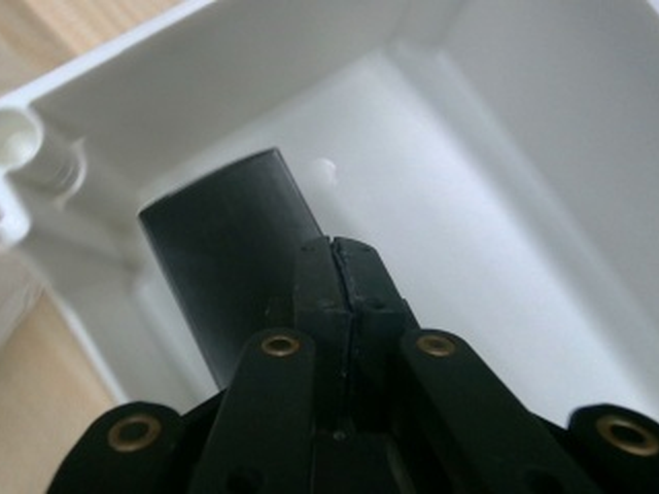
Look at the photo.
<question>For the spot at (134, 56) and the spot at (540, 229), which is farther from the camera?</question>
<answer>spot at (540, 229)</answer>
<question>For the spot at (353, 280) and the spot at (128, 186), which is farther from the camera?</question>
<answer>spot at (128, 186)</answer>
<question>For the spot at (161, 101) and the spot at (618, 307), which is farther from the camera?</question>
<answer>spot at (618, 307)</answer>
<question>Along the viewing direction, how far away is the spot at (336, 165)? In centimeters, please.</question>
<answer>20.0</answer>
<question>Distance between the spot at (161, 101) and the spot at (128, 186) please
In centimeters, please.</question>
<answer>4.3</answer>
